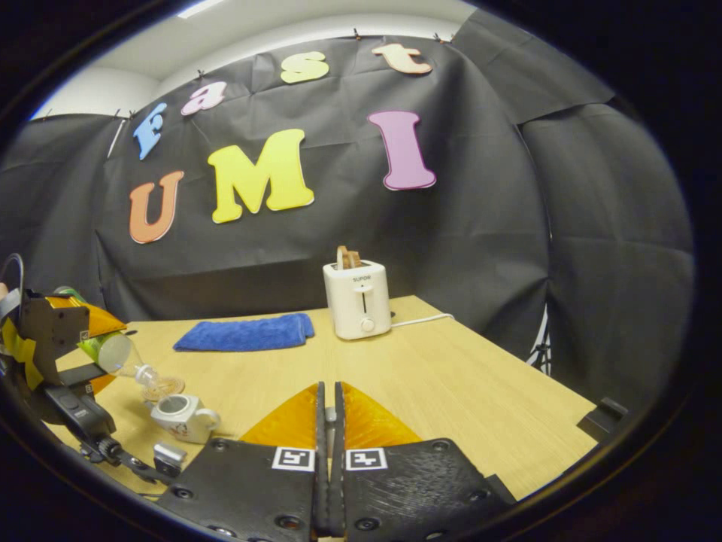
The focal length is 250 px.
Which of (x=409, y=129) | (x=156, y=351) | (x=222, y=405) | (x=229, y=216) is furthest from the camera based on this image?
(x=229, y=216)

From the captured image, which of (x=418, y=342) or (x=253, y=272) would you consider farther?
(x=253, y=272)

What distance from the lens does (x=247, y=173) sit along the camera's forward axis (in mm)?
720

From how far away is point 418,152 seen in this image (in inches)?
26.47

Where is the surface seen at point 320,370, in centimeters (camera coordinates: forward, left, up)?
(39.8, 6.7, -19.7)

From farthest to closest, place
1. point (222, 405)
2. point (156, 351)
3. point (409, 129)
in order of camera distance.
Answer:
1. point (409, 129)
2. point (156, 351)
3. point (222, 405)

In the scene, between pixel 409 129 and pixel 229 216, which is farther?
pixel 229 216

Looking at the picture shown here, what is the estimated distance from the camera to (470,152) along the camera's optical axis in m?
0.65

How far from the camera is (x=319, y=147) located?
0.70m

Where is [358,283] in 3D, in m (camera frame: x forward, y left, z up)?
(0.502, 0.005, -0.028)

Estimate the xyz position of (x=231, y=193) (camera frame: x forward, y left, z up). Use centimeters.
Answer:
(73.1, 43.1, 31.4)

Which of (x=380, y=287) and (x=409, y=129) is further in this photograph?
(x=409, y=129)

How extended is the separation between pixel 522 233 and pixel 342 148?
2.080ft

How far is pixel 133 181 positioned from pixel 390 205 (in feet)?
3.75

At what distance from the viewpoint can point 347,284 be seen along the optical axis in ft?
1.65

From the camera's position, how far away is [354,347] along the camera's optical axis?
0.49m

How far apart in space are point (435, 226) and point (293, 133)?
22.69 inches

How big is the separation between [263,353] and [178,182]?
0.82m

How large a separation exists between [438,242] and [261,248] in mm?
557

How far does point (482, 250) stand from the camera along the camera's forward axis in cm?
70.8

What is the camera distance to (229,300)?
0.78m

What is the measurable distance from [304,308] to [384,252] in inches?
13.02

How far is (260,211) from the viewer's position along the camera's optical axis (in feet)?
2.42
